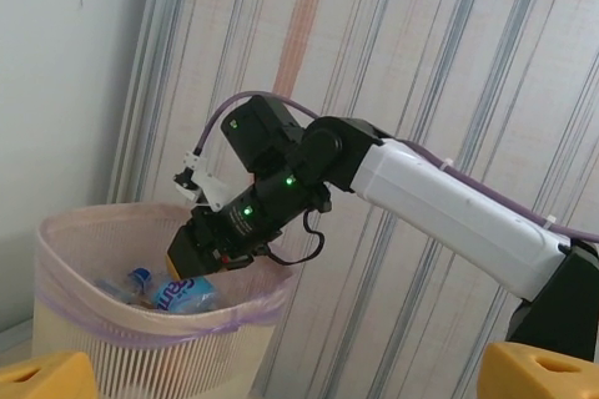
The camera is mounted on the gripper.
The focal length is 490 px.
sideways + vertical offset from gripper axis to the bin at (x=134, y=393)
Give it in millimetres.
It needs 134 millimetres to the left and 288 millimetres down.
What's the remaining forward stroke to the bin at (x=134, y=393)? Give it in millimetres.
The bin at (x=134, y=393): 244 millimetres.
